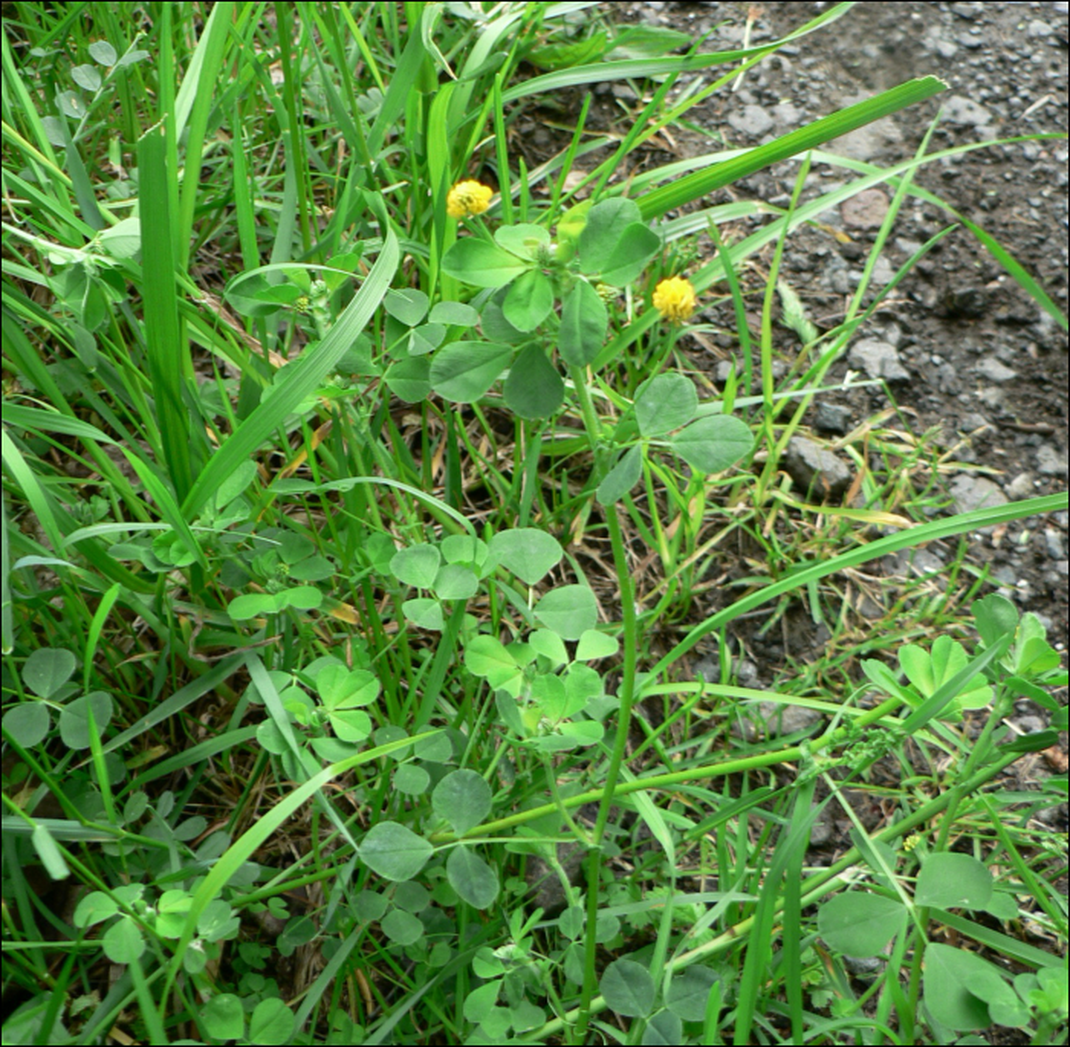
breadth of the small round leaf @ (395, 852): 11 millimetres
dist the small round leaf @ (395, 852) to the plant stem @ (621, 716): 51 millimetres
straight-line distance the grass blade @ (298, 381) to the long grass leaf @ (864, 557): 127 millimetres
